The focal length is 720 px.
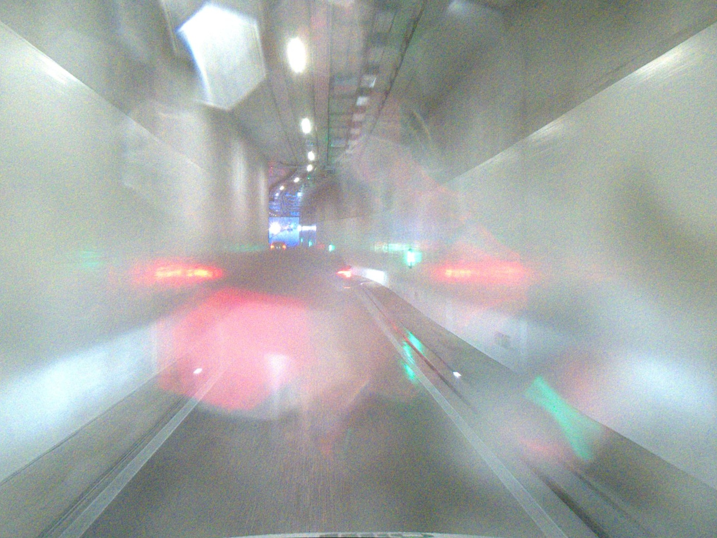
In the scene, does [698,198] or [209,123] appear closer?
[698,198]

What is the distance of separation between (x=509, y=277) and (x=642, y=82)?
15.4 feet

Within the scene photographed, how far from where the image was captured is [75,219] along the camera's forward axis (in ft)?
20.4

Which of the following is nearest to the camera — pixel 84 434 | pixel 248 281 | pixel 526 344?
pixel 84 434

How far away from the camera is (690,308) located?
5399mm

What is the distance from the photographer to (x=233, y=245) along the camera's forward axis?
17.5 m

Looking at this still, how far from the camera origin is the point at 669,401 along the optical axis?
5.75 m

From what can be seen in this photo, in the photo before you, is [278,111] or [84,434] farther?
[278,111]

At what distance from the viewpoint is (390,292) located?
27.6 m

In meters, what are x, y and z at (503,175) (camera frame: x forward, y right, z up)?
(10.89, 2.17, 1.33)

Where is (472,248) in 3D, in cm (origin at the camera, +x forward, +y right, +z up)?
(1332, 209, 36)

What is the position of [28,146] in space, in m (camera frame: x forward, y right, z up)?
(5.17, -2.39, 0.85)

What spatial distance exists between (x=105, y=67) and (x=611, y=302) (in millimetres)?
5405

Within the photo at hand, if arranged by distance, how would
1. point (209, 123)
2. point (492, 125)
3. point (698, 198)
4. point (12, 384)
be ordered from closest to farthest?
point (12, 384) < point (698, 198) < point (492, 125) < point (209, 123)

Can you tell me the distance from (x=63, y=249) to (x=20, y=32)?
5.37 feet

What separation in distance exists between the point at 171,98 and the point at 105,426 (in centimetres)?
522

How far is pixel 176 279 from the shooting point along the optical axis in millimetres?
10468

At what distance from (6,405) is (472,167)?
32.7ft

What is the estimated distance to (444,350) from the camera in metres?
12.5

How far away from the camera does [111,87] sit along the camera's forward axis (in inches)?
290

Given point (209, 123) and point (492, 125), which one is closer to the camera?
point (492, 125)

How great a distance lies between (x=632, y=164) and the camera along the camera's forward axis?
6.34m

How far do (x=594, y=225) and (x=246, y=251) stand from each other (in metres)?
14.0
